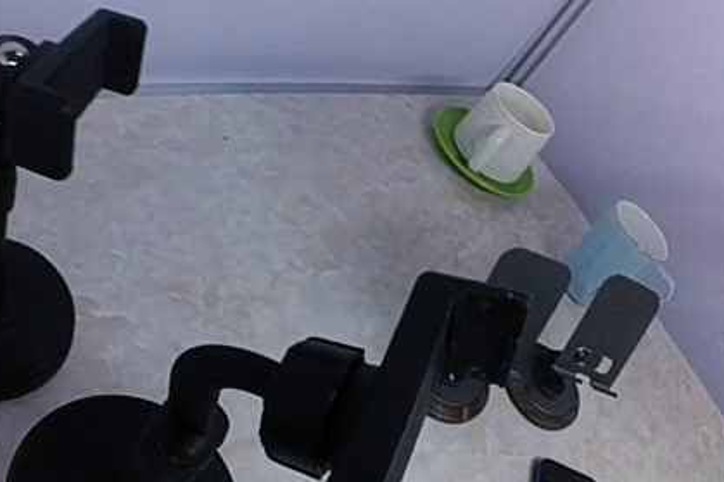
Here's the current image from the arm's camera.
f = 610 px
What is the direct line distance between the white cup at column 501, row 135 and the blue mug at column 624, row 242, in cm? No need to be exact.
I get 18 centimeters.
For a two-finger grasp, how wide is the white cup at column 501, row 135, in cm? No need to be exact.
9 centimeters, roughly.
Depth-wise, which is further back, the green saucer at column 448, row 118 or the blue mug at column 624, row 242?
I'd go with the green saucer.
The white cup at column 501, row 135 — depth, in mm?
664 millimeters from the camera.
